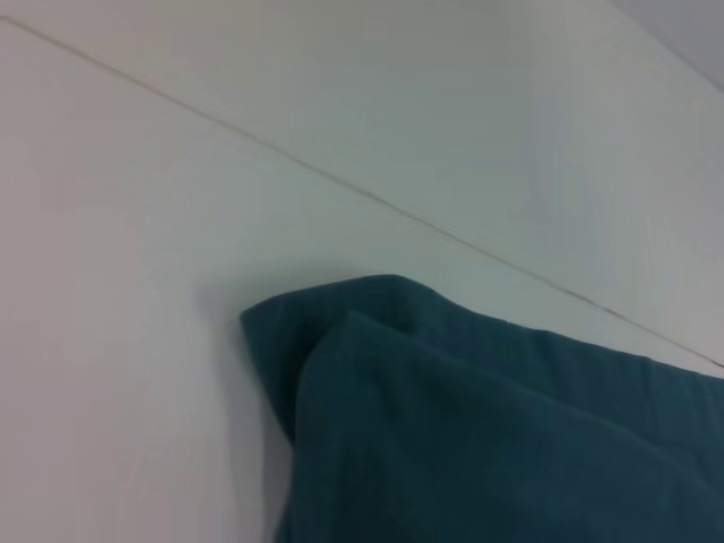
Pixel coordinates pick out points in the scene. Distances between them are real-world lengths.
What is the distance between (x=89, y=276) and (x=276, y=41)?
0.624ft

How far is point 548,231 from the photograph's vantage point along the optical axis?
41.4cm

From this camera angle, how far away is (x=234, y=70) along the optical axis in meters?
0.322

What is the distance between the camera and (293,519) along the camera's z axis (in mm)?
209

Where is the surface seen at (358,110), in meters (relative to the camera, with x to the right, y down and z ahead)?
(0.002, -0.087, 0.365)

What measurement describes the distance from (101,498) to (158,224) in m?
0.099

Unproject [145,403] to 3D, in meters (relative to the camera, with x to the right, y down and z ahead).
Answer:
(-0.061, 0.037, 0.203)

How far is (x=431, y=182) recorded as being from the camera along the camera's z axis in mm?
367

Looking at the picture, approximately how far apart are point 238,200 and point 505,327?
0.140 metres

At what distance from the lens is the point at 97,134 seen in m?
0.251

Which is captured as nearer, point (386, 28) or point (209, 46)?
point (209, 46)

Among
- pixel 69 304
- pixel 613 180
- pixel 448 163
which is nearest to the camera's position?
pixel 69 304

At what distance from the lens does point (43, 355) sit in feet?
0.634

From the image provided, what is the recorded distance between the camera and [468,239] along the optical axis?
0.357m

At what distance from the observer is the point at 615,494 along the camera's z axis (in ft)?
0.988

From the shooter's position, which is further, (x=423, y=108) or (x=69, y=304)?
(x=423, y=108)

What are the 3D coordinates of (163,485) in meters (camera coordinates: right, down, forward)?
(-0.053, 0.058, 0.193)

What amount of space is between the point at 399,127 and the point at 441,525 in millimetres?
222

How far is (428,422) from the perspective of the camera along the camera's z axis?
0.833 ft

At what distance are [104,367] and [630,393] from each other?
0.269 metres

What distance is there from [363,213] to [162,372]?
136mm

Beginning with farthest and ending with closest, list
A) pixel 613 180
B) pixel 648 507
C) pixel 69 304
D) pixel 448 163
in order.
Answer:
pixel 613 180
pixel 448 163
pixel 648 507
pixel 69 304
